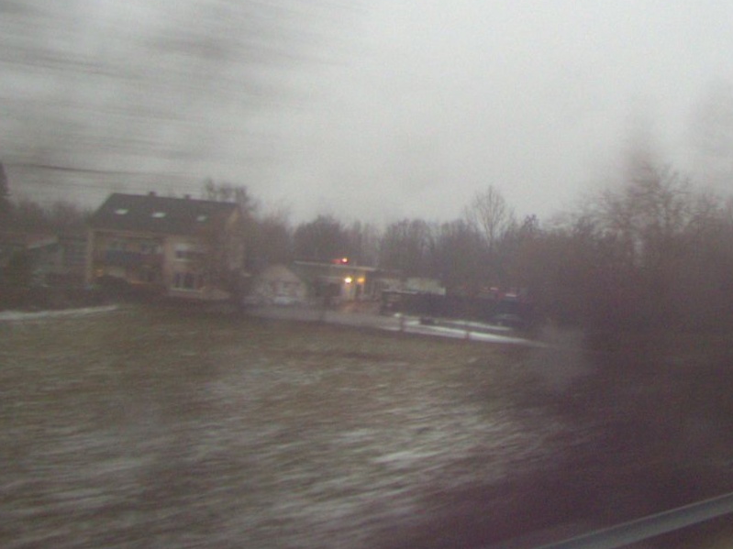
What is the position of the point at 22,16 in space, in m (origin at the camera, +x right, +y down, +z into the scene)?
(-2.08, -1.52, 5.75)

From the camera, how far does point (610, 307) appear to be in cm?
974

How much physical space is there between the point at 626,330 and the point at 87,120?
6.12 meters

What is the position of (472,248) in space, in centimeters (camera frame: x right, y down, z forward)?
(881, -200, 7327)

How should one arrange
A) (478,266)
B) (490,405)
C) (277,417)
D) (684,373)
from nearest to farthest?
(684,373)
(490,405)
(277,417)
(478,266)

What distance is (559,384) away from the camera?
33.8 feet

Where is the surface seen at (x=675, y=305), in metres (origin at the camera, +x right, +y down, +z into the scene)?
(3.53, 0.34, 10.07)

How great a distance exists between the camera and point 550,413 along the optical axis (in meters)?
9.54

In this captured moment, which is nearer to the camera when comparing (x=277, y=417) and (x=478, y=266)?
(x=277, y=417)

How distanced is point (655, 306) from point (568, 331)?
3.47 feet

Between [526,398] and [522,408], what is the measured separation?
17cm

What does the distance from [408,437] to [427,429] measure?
1887 millimetres

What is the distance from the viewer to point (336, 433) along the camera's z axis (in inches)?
1144

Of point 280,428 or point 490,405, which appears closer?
point 490,405

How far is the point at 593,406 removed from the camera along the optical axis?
32.6 feet

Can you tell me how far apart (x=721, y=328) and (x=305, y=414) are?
2394cm

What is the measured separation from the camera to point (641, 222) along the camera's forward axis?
16.8 meters

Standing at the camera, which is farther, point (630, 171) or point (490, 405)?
point (630, 171)

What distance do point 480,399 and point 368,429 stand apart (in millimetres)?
19121

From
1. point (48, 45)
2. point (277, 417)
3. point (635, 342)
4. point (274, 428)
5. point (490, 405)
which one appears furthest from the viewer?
point (277, 417)

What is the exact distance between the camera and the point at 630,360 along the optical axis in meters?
9.81

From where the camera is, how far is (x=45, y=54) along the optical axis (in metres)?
6.38

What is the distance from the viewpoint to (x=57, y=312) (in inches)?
330
